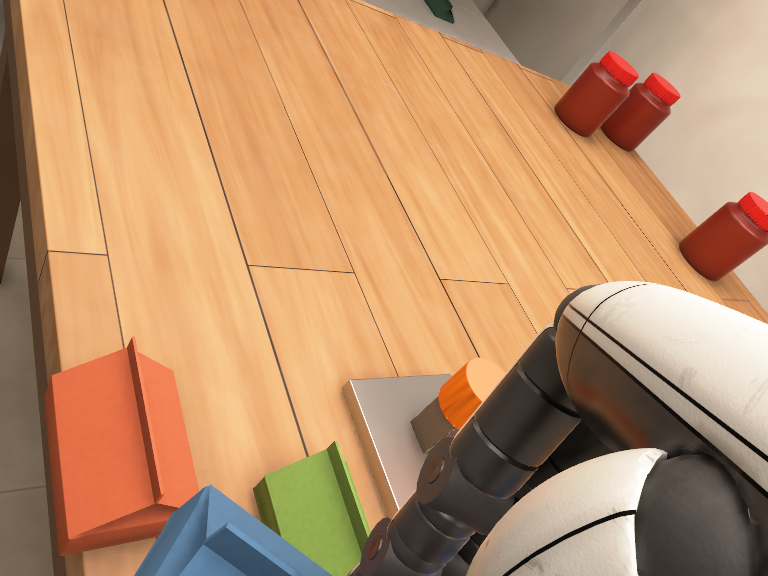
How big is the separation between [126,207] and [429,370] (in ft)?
1.198

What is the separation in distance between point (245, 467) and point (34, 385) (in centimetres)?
108.9

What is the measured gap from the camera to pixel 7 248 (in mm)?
1413

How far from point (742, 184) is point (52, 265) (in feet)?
7.607

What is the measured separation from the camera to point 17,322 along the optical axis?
4.781 feet

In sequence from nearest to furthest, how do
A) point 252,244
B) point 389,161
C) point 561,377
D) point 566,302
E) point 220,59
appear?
point 561,377 → point 566,302 → point 252,244 → point 220,59 → point 389,161

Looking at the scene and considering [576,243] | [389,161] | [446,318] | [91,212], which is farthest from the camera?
[576,243]

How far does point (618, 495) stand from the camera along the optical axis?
9.7 centimetres

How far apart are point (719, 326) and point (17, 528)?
1.400m

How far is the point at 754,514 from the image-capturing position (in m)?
0.084

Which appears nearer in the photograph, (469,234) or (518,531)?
(518,531)

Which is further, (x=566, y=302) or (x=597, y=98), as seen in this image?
(x=597, y=98)

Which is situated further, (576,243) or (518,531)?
(576,243)

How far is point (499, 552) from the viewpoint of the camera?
110mm

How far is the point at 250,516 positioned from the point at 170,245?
0.424m

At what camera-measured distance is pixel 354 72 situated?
1106mm

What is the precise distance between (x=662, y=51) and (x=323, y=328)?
2.366 m

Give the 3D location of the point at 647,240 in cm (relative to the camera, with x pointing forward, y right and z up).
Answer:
(134.9, 56.4, 10.2)

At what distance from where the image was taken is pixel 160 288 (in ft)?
1.932

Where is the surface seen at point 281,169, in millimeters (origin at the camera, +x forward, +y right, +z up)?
(809, -132, 152)

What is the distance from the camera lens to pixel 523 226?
42.33 inches

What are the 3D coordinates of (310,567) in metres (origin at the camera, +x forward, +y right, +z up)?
(0.259, -0.030, -0.115)

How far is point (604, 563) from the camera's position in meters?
0.094
